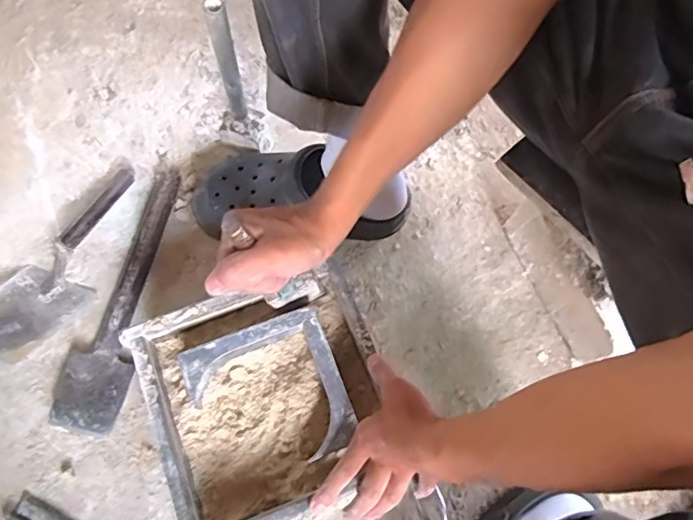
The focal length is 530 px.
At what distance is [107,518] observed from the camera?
601 millimetres

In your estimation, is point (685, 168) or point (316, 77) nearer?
point (685, 168)

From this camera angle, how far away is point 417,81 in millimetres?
371

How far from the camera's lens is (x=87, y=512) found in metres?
0.606

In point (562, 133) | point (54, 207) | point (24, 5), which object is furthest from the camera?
point (24, 5)

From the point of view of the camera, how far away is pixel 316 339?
53.8 cm

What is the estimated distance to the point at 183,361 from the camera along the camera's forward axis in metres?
0.522

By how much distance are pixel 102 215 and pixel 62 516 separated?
0.362 m

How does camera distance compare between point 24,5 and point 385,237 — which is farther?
point 24,5

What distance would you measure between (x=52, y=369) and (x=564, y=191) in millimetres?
621

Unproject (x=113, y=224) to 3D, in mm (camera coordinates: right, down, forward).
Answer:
(-312, -48, 703)

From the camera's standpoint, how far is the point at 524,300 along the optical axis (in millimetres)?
671

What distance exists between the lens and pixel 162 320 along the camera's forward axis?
1.739 ft

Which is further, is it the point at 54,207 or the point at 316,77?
the point at 54,207

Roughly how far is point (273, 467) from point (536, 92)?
1.405 feet

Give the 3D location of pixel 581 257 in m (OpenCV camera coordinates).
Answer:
(0.239, -0.002, 0.547)

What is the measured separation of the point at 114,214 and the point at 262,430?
0.363m

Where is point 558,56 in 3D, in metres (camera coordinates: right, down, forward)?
(0.164, -0.158, 0.418)

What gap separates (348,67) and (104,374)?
450mm

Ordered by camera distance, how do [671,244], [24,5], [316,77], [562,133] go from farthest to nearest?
[24,5], [316,77], [562,133], [671,244]

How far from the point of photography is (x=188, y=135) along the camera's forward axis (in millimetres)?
749

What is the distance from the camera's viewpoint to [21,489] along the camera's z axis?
61.7 cm

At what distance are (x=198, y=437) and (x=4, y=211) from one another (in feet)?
1.410
